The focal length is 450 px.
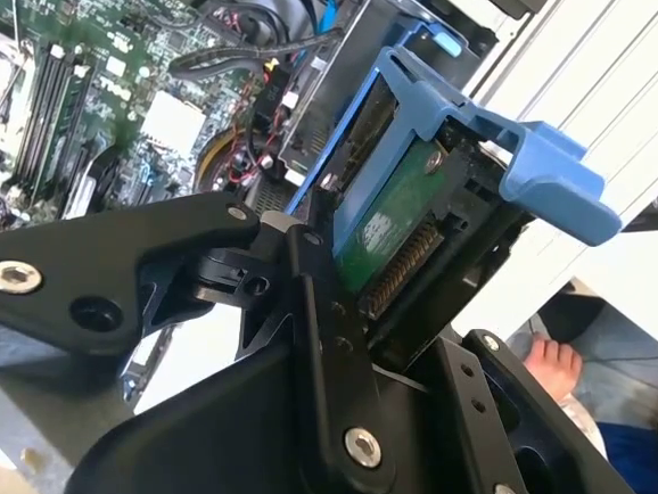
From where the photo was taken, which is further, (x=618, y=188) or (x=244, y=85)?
(x=618, y=188)

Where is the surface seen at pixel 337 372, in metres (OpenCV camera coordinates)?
(0.001, 0.021, 0.076)

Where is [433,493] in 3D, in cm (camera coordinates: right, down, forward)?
(1.8, 4.2, 7.5)

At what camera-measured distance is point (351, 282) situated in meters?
0.112

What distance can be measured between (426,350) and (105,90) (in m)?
0.389

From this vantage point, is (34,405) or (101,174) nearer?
(34,405)

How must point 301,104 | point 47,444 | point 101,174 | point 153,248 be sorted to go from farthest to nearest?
point 101,174 > point 301,104 > point 153,248 > point 47,444

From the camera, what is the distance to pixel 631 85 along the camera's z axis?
391mm

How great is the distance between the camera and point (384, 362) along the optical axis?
0.107 metres

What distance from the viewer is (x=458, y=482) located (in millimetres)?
76

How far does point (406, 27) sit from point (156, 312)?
216 millimetres

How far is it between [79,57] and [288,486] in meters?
0.415

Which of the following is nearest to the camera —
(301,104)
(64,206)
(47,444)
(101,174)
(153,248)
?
(47,444)

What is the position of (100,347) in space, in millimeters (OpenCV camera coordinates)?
(-32, 14, 63)

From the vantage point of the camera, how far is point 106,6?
357mm

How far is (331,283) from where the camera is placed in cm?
9.9

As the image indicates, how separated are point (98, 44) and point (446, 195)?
1.266 ft

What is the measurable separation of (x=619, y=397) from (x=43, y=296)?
981mm

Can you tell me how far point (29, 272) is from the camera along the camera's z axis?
6.7cm

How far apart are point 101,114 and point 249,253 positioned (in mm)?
366

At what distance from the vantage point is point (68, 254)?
74 millimetres

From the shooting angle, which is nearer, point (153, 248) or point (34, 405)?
point (34, 405)

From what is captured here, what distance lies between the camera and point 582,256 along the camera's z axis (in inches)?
19.18
